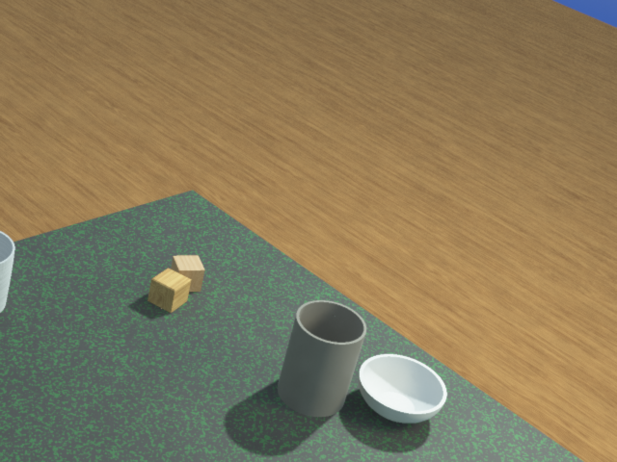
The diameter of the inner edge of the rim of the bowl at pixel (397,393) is 9.5 cm.
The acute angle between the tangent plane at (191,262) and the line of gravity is 90°.
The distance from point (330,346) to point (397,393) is 15.5 cm.
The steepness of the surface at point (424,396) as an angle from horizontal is 43°.
